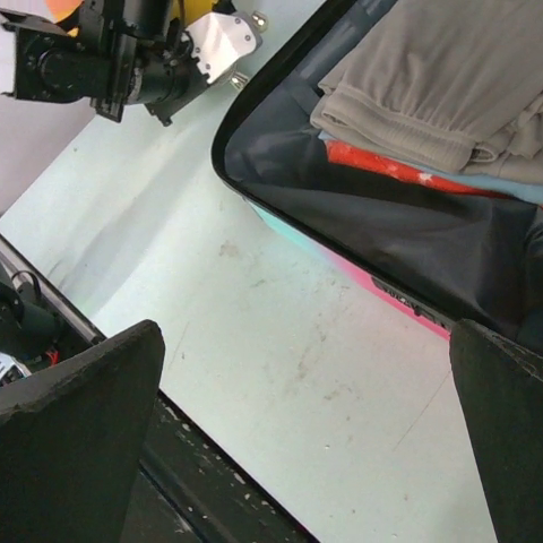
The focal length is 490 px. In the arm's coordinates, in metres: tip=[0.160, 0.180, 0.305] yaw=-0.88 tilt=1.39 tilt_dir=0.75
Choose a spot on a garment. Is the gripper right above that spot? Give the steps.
Garment: at (470, 78)
Spot straight below the gripper: (429, 457)
Offset right in the picture ≈ 0.088 m
Offset up in the picture ≈ 0.304 m
Picture right, in the arm's axes = (cos(yaw), sin(yaw)) = (cos(-0.88), sin(-0.88)) = (0.637, -0.771)
Picture up, in the arm's axes = (-sin(yaw), cos(yaw)) = (0.771, 0.637)
Move = offset right · picture right + offset up · picture up = 0.088 · (0.637, -0.771) + 0.304 · (0.771, 0.637) = (0.290, 0.126) m
New position = tip + move = (0.160, 0.180) + (0.290, 0.126) = (0.450, 0.306) m
Distance to move = √(0.290² + 0.126²) = 0.316 m
Lined up (within 0.02 m)? 0.316 ≥ 0.02, so no
